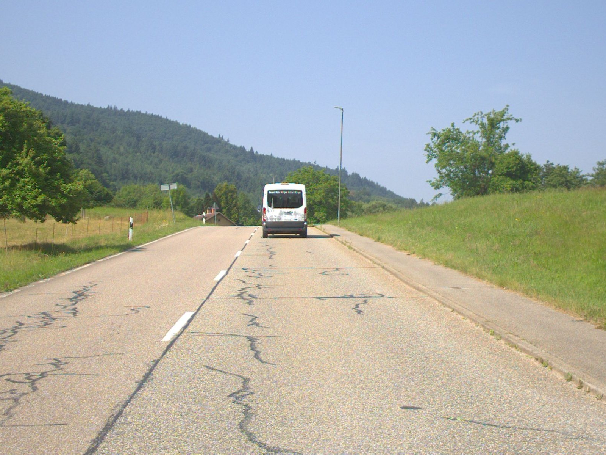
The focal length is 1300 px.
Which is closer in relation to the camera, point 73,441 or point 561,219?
point 73,441

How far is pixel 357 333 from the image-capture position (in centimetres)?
1598

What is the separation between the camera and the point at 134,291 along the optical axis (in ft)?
78.3

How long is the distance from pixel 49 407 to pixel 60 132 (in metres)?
33.1

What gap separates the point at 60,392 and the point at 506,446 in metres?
4.23

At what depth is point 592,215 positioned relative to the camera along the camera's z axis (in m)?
31.7

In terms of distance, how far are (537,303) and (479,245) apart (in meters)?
13.5

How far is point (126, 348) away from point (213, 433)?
219 inches

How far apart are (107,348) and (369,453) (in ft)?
21.9

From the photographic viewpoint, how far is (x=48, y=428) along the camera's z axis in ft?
30.1

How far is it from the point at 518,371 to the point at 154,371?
3.45 metres

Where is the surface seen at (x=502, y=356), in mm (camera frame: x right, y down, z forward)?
(2090, 1343, 13573)

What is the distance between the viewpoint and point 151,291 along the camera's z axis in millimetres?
23863

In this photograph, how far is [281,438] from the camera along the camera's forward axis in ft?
28.3

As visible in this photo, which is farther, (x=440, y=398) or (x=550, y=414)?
(x=440, y=398)

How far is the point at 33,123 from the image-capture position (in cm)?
4304

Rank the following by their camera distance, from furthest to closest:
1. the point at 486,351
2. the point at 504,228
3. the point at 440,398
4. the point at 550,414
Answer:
the point at 504,228 → the point at 486,351 → the point at 440,398 → the point at 550,414

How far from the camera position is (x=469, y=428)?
30.3 ft

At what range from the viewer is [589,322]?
17180mm

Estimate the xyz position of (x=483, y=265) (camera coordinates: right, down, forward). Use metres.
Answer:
(3.85, 0.81, 27.69)

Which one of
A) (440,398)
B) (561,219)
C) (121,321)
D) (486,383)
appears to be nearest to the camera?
(440,398)

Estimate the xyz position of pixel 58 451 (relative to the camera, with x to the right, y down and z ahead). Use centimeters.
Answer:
(-154, 141, 822)

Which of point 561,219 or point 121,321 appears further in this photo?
point 561,219
